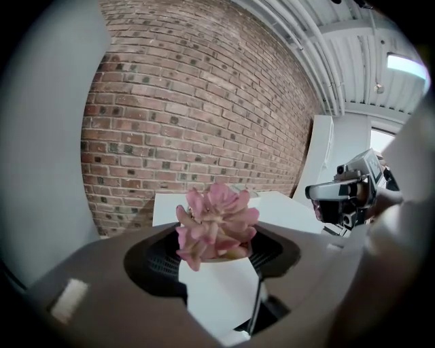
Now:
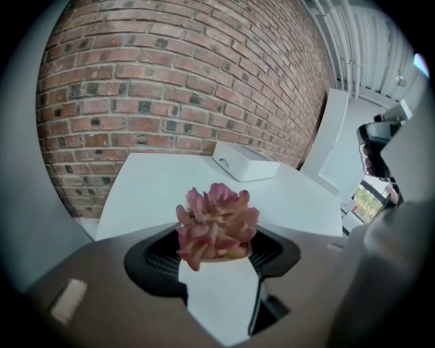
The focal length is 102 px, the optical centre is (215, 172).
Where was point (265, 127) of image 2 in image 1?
[252, 167]
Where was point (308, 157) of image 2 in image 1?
[300, 181]
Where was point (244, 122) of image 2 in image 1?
[234, 167]
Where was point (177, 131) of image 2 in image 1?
[187, 179]
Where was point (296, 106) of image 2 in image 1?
[279, 144]
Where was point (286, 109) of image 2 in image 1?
[270, 149]
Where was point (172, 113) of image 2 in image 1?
[184, 168]
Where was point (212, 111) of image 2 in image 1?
[210, 165]
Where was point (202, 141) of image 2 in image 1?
[204, 184]
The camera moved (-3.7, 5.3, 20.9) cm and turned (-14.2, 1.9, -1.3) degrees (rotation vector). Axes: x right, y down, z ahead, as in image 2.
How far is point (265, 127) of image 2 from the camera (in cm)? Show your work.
Same point in image 1: (252, 167)
Lens distortion: too large to triangulate
Estimated depth ≈ 57.4 cm
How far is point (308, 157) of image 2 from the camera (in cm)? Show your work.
Same point in image 1: (300, 181)
Lens distortion: too large to triangulate
Estimated depth ≈ 109.0 cm
